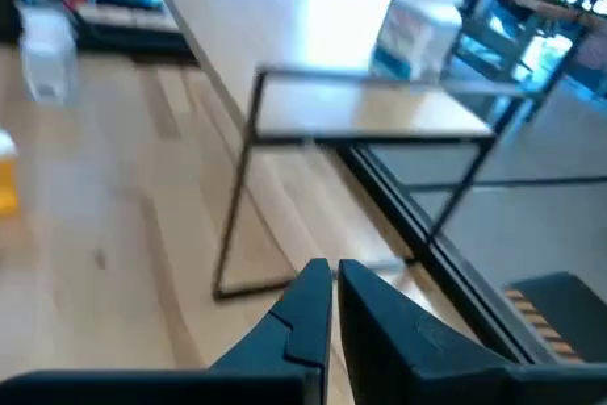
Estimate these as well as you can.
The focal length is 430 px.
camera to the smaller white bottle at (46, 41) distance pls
Around 41.4cm.
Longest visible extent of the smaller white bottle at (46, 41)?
Around 9.2cm.
